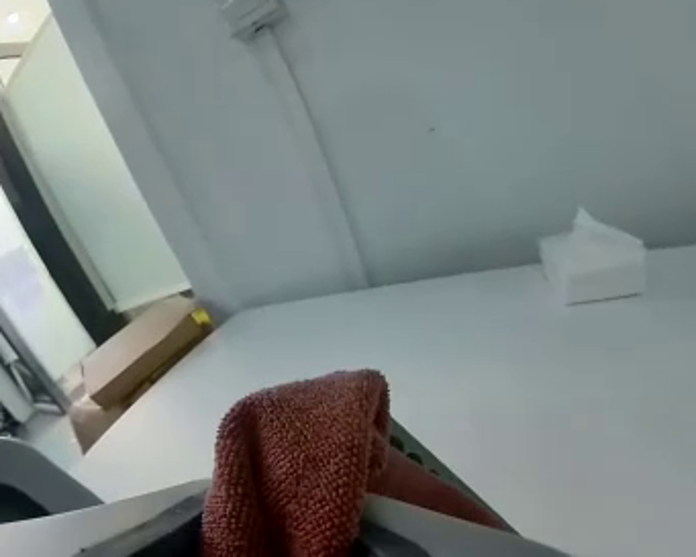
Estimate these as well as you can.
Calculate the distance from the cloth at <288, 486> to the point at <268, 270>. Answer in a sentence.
Between the cloth at <288, 486> and the point at <268, 270>, the distance is 55.6 centimeters.
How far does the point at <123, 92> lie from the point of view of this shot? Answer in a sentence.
In camera coordinates, the point at <123, 92> has a depth of 46.9 centimeters.
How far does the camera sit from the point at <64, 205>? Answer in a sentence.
The camera is separated from the point at <64, 205> by 99.9 centimeters.
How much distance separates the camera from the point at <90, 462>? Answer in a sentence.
The point at <90, 462> has a depth from the camera of 28.3 centimeters.
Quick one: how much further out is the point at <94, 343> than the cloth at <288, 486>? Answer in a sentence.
Taking the cloth at <288, 486> as the reference, the point at <94, 343> is farther away by 110.4 centimeters.
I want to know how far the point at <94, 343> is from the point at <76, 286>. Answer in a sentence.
A string stretched from the point at <94, 343> to the point at <76, 286> would measure 31.9 centimeters.
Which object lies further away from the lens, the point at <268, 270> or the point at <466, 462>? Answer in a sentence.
Seen from the camera, of the point at <268, 270> and the point at <466, 462> the further one is the point at <268, 270>.
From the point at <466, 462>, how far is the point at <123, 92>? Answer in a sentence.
The real-world distance between the point at <466, 462> and the point at <123, 92> is approximately 76.8 centimeters.
